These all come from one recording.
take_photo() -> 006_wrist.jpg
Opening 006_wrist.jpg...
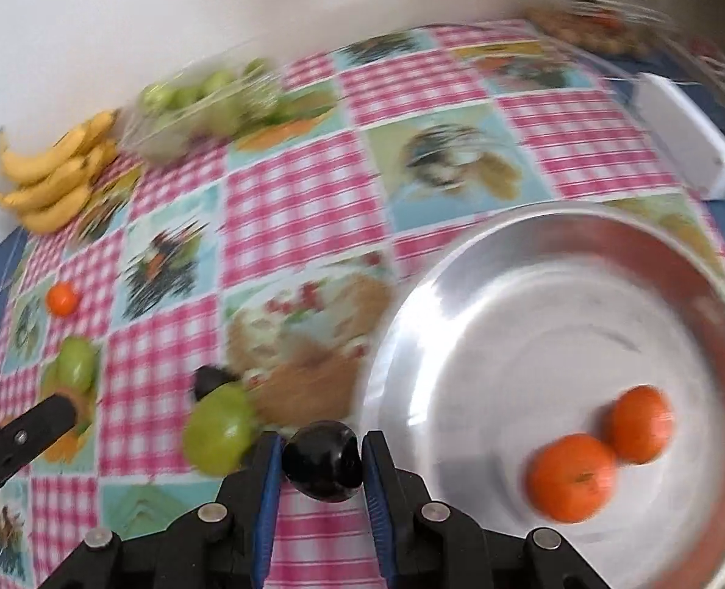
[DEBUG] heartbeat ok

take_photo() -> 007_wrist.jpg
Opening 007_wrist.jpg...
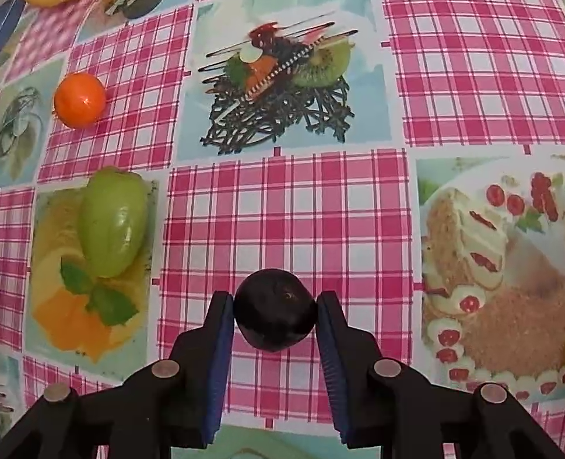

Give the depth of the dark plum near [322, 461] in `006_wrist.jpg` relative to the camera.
About 10.4 centimeters
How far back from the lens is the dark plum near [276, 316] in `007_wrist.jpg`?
About 11.5 centimeters
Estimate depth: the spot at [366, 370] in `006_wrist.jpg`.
About 16.8 centimeters
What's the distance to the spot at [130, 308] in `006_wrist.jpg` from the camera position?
About 27.4 centimeters
